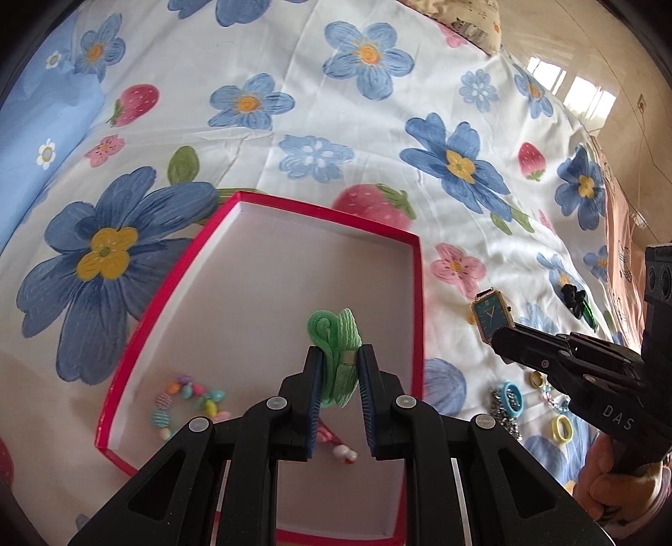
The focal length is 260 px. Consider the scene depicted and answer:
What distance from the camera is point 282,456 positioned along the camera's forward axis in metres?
0.067

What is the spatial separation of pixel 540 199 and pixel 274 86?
2.354ft

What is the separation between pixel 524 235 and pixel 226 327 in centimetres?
52.4

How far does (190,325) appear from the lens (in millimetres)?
187

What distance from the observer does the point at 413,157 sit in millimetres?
429

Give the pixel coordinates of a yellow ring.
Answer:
[563, 428]

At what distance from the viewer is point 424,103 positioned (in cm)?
40.2

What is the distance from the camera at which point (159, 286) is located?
0.191 meters

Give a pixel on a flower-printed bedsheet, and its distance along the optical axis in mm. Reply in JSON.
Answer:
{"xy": [293, 139], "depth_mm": 338}

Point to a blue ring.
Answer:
(510, 398)

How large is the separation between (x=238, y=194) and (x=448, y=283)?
0.856 feet

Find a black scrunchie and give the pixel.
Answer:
[573, 295]

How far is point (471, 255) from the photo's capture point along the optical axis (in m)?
0.317

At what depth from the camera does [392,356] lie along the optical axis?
209 millimetres

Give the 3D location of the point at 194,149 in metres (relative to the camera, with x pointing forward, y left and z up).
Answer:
(0.290, 0.210, 0.199)

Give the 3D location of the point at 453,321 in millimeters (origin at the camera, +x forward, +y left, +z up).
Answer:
(248, -117, -35)

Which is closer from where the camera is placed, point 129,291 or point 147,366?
point 147,366

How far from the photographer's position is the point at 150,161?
0.264 metres

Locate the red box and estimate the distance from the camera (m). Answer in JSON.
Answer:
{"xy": [413, 294], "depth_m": 0.238}

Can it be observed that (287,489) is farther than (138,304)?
No

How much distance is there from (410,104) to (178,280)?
491mm

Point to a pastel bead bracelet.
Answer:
(185,394)

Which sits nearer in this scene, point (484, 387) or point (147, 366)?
point (147, 366)
